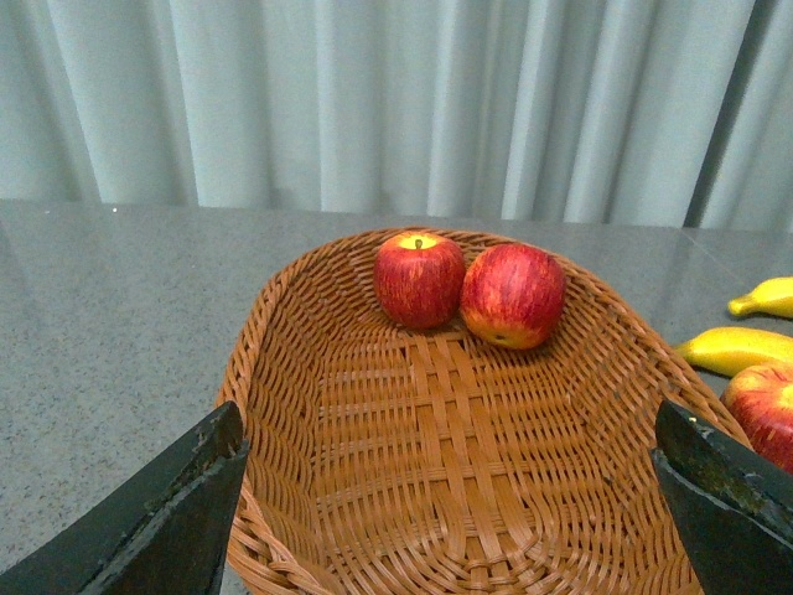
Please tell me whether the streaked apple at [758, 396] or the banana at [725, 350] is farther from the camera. Looks like the banana.
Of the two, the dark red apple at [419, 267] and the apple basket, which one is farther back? The dark red apple, by depth.
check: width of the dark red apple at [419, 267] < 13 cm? Yes.
